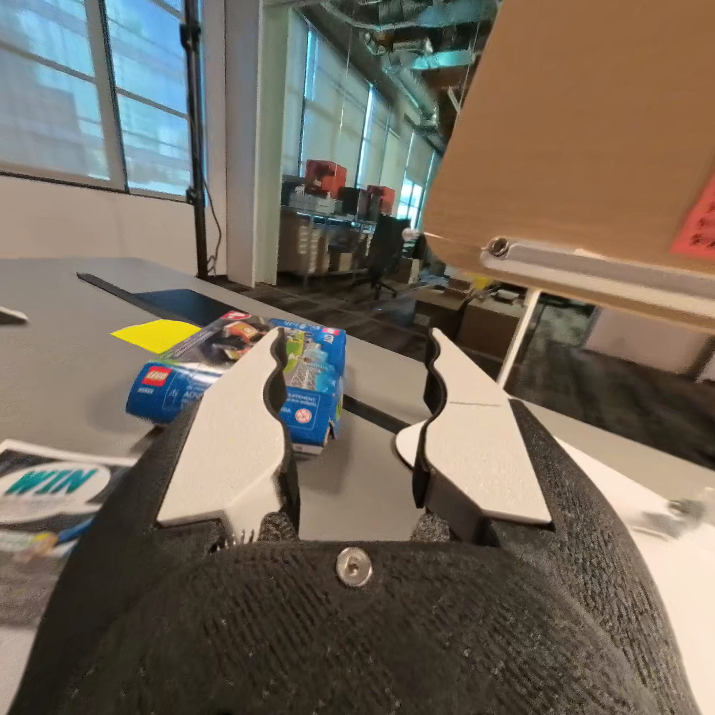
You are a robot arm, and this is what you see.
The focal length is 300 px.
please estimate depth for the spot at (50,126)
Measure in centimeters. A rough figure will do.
205
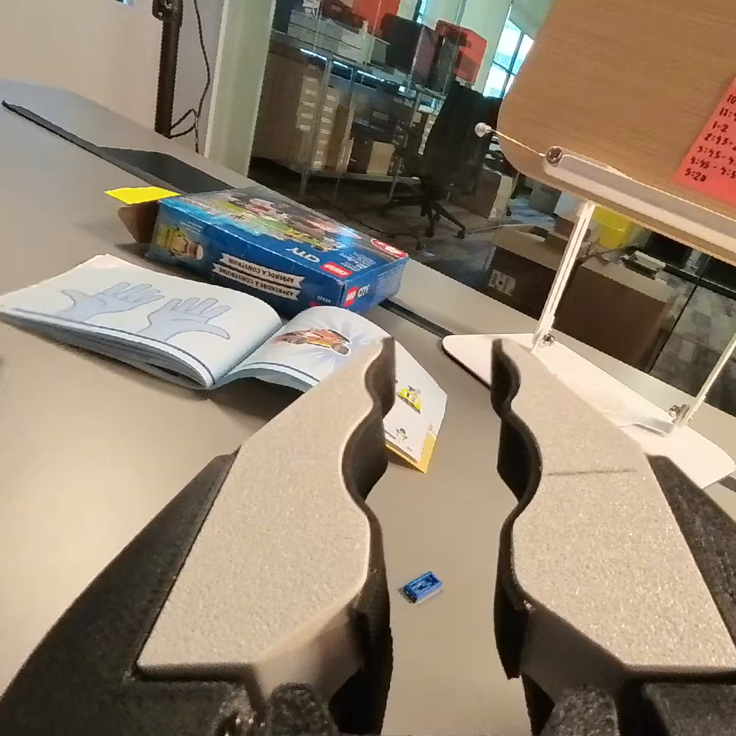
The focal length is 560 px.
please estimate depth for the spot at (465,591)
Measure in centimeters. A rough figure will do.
24
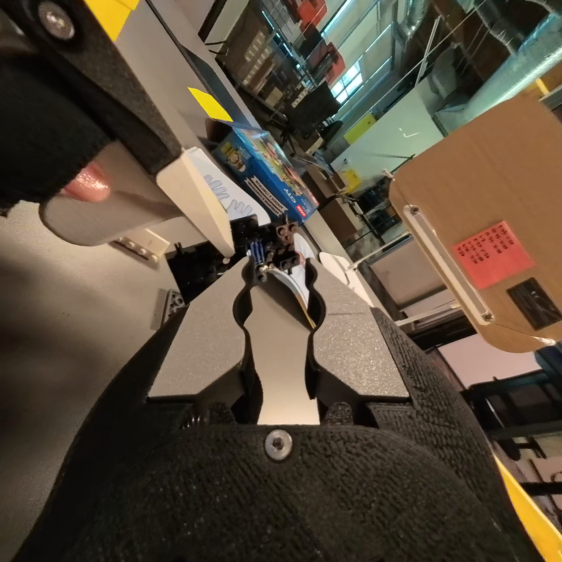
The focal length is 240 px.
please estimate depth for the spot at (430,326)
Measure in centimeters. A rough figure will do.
263
